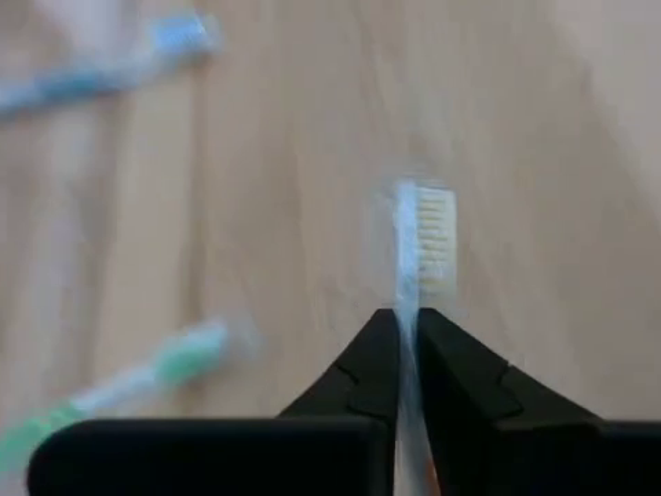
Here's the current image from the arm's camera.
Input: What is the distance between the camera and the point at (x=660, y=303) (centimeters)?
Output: about 14.4 cm
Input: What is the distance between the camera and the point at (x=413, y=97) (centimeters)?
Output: about 20.7 cm
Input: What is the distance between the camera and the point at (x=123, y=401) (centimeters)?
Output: about 17.7 cm
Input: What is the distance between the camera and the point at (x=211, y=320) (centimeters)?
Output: about 18.2 cm
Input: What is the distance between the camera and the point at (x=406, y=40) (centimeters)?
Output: about 22.4 cm
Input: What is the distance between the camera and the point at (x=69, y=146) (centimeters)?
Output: about 24.8 cm
